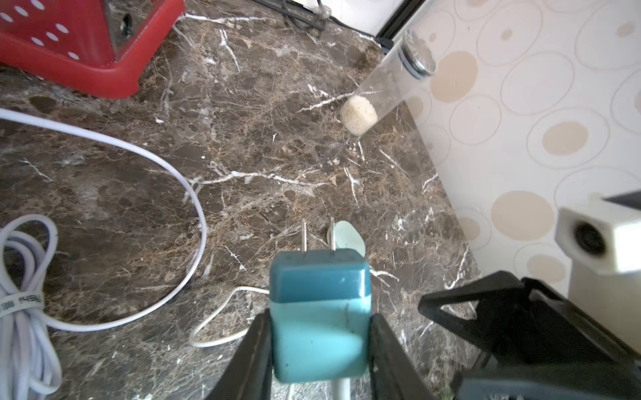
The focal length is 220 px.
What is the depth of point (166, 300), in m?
0.203
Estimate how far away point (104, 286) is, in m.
0.188
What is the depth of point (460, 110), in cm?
54.4
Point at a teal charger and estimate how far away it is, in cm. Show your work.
Position in the image: (319, 281)
Opposite edges: (271, 318), (370, 313)
Span in pixels = sqrt((370 - 271)^2 + (318 - 313)^2) = 99 px
True span ≈ 3.9 cm
Depth = focal length * true span / span in pixels = 220 * 3.9 / 99 = 8.7 cm
